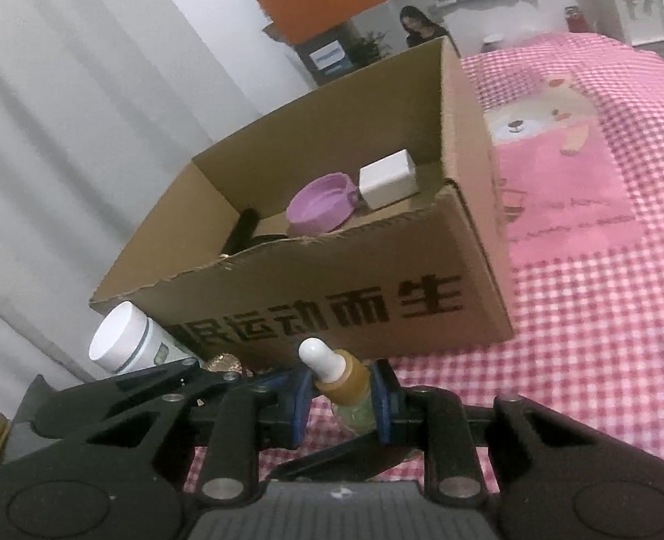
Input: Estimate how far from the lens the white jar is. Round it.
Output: 24 cm
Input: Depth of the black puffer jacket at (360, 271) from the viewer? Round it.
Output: I can't find the black puffer jacket in this picture.
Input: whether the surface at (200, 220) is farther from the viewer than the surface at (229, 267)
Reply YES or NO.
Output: YES
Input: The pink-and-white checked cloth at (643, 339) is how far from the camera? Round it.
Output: 16 cm
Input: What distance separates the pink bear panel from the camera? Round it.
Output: 27 cm
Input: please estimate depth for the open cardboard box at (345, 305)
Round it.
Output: 21 cm
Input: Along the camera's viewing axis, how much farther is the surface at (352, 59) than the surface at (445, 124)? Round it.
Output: 89 cm
